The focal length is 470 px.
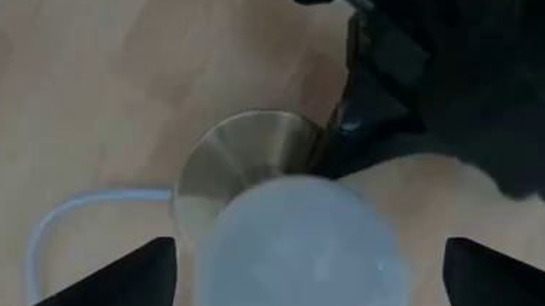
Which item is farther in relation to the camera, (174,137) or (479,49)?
(174,137)

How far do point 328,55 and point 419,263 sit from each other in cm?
13.1

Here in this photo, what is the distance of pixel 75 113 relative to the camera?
0.820 feet

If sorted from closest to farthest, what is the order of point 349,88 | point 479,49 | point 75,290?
1. point 75,290
2. point 479,49
3. point 349,88

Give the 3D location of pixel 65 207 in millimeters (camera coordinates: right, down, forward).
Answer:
(-113, 30, 254)

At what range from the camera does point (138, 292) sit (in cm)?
8.2

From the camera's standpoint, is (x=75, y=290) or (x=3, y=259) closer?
(x=75, y=290)

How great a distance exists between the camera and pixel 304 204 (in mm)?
148

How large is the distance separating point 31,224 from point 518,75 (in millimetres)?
242

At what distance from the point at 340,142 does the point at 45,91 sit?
157 millimetres

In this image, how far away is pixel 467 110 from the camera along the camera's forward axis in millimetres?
147

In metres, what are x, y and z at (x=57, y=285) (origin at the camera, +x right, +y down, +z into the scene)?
(-0.121, 0.074, 0.257)

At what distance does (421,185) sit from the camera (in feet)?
0.887

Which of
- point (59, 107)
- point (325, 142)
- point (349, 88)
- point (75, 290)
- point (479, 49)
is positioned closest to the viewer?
point (75, 290)

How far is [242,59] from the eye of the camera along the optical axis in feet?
0.836

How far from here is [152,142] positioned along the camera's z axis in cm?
25.5

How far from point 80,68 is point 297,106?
117 millimetres

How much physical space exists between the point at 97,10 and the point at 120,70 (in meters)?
0.032

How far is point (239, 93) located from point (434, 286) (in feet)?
0.527

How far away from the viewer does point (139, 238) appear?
259 millimetres

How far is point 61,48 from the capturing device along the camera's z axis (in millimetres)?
246

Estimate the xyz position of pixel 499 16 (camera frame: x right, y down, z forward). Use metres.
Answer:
(0.070, -0.042, 0.148)

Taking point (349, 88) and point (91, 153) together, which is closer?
point (349, 88)
